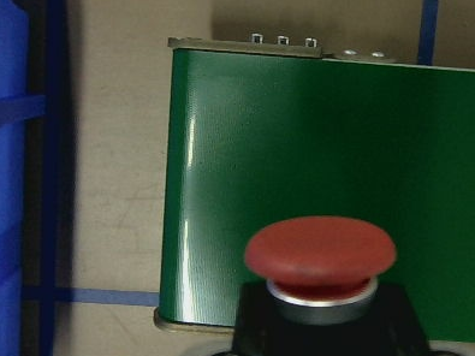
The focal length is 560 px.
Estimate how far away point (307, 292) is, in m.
0.14
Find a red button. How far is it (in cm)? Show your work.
Pixel: (325, 257)
Edges: (245, 257), (395, 257)
Size in the image = 395 - 245 = 150 px
Actual size ≈ 3.9 cm
Depth = focal length × actual size / size in the image = 560 × 3.9 / 150 = 14.6 cm
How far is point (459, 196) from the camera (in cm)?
30.1
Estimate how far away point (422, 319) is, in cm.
30.7
